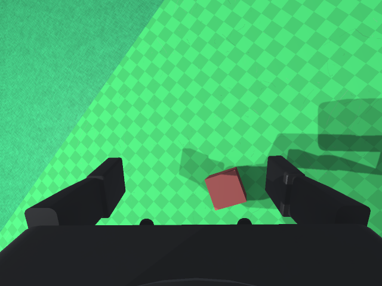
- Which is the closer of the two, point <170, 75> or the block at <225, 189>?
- The closer one is the block at <225, 189>.
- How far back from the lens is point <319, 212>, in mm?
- Somewhere near 88 millimetres.
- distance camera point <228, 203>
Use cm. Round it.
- 17 centimetres.
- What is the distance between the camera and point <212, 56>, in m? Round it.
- 0.20 metres or so.
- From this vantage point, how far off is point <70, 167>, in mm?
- Around 235 millimetres.
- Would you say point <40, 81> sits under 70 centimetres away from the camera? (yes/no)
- No.
